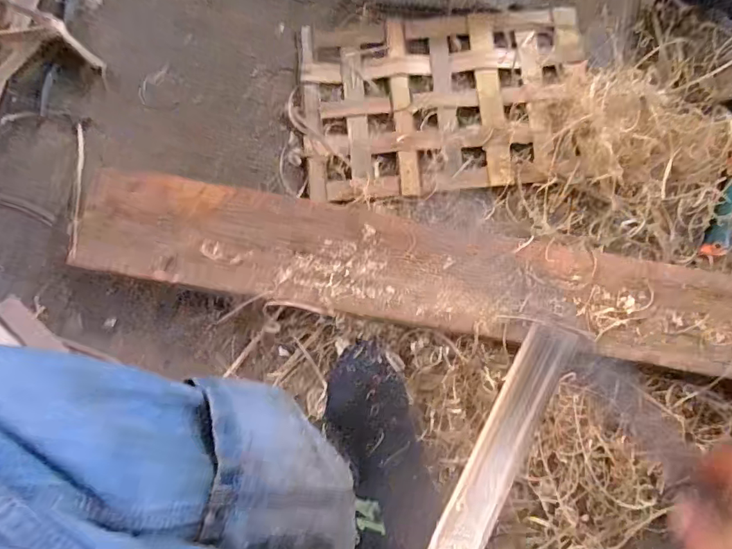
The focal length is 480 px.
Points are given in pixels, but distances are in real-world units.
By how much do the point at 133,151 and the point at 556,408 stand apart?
0.55m

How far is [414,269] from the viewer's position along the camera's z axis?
50.6 centimetres

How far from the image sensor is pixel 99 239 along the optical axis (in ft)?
1.76

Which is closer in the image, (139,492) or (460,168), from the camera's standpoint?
(139,492)

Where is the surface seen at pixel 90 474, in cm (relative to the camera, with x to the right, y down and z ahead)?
(-15.2, 11.3, 30.2)

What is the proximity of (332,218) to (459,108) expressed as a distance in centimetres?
20.9

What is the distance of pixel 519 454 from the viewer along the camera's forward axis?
8.09 inches

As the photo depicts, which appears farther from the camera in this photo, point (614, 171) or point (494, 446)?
point (614, 171)

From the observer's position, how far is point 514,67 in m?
0.57

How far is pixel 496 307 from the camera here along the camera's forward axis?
49.6 centimetres

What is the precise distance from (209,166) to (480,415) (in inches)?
16.26

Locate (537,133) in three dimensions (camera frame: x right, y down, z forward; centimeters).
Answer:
(20.6, -16.9, 54.7)

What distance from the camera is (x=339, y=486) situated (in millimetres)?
393

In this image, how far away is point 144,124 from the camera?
599mm

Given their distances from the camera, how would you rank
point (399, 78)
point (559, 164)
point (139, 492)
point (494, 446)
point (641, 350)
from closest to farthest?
point (494, 446), point (139, 492), point (641, 350), point (559, 164), point (399, 78)

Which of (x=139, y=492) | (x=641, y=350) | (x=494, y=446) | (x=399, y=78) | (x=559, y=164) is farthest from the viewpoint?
(x=399, y=78)

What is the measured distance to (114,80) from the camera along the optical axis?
1.999ft

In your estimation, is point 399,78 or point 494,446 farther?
point 399,78

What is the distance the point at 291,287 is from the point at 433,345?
6.30 inches

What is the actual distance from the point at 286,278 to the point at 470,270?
0.633 feet

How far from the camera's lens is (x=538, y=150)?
0.54m

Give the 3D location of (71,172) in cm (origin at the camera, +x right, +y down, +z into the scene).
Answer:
(-31.7, -11.3, 58.4)

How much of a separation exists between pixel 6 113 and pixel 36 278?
0.634 feet
